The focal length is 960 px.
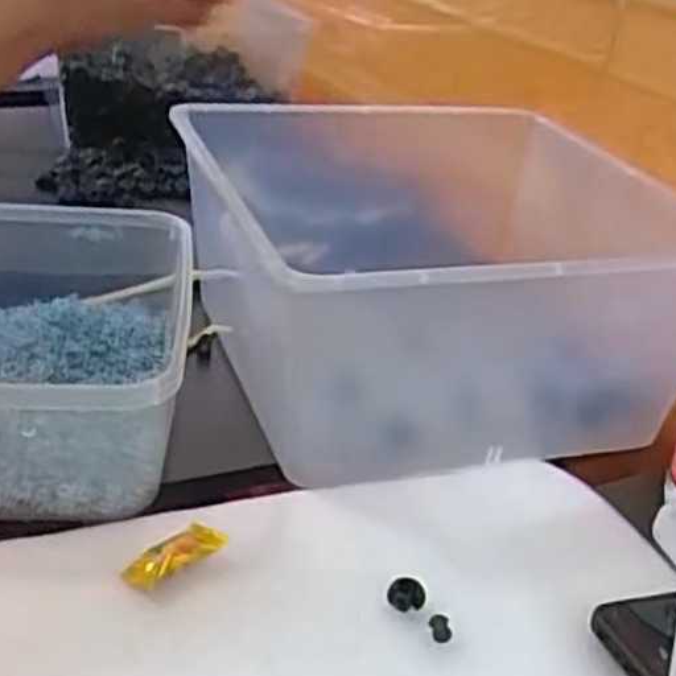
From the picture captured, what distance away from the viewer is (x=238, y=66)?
3.624 feet

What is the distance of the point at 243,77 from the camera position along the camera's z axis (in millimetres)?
1111

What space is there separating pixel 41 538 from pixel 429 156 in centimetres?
46.6

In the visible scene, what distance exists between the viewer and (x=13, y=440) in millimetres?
493

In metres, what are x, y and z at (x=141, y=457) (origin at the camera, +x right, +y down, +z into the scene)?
(-0.106, 0.064, 0.514)

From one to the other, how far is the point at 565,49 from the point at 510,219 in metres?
0.144

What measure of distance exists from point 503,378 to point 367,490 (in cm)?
16.8

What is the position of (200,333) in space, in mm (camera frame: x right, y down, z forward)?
(-97, -3, 675)

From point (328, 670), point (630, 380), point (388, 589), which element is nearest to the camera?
point (328, 670)

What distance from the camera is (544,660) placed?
0.424 meters

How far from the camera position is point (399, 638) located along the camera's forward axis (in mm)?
435

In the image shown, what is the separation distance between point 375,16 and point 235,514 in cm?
63.7

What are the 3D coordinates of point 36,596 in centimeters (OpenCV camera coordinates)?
(-14.1, 12.0, 44.4)

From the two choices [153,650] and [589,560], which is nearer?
[153,650]

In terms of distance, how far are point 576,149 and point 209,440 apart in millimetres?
348

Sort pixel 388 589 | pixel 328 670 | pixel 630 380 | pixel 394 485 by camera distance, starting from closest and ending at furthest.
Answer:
1. pixel 328 670
2. pixel 388 589
3. pixel 394 485
4. pixel 630 380

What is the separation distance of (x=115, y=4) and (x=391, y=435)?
0.331 metres

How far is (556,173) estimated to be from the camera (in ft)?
2.465

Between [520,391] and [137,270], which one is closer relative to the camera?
[520,391]

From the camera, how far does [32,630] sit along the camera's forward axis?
0.425 metres

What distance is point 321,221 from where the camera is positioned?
0.895 m

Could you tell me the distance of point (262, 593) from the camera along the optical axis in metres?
0.454

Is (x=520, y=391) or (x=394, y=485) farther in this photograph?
(x=520, y=391)
